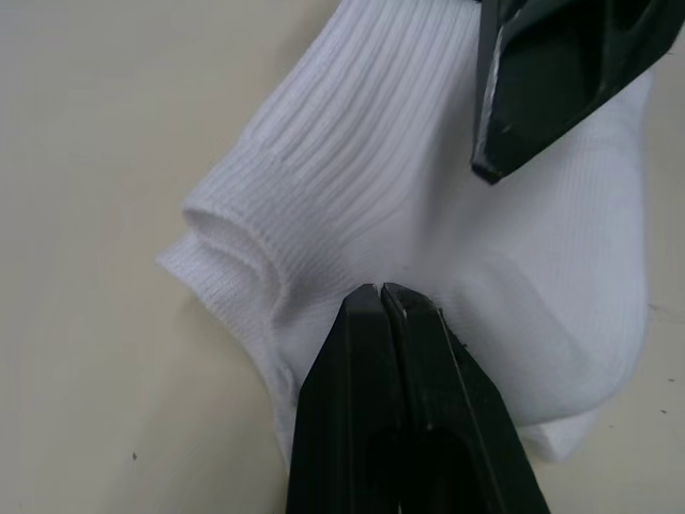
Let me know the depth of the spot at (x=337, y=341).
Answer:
0.069 m
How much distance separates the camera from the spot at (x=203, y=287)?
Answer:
0.083 m
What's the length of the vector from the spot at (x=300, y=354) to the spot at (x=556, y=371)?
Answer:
0.048 m
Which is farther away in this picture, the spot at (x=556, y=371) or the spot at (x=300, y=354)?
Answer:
The spot at (x=300, y=354)
